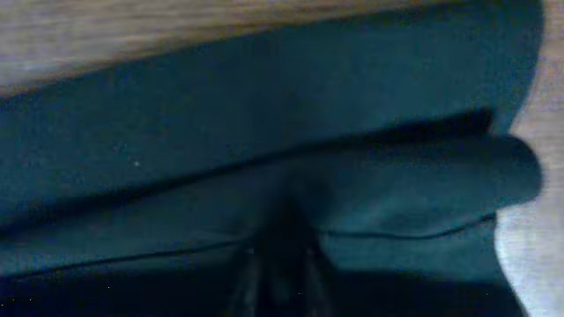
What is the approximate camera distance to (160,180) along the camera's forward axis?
0.290 feet

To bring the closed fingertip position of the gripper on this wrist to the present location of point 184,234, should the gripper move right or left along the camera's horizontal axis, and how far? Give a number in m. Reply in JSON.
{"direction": "left", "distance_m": 0.031}

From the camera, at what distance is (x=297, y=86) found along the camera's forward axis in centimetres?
8.0

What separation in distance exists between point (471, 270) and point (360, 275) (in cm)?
4.0

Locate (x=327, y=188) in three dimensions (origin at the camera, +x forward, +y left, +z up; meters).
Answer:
(0.089, -0.015, -0.010)

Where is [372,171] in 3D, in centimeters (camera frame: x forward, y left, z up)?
(8.7, -2.8, -0.4)

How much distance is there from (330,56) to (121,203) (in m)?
0.078

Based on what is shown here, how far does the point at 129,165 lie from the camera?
0.282ft

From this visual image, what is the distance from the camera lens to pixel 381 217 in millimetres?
92

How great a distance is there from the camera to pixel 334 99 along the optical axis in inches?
3.20

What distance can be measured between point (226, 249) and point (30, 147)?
6.6cm

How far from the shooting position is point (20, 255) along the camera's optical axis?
0.304 ft

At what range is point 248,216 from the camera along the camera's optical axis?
92 millimetres

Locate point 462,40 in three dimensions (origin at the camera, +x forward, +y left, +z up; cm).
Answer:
(7.7, -5.0, 3.2)

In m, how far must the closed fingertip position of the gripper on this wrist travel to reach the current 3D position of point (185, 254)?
0.031

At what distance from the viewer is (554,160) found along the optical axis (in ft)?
0.289

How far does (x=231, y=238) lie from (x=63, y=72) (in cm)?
6.9

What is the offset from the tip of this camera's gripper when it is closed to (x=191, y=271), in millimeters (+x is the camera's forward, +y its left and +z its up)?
(4, 30, -5)

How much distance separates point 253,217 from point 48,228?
6.6cm

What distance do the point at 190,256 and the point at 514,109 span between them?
4.35 inches

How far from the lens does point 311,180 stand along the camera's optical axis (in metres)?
0.089
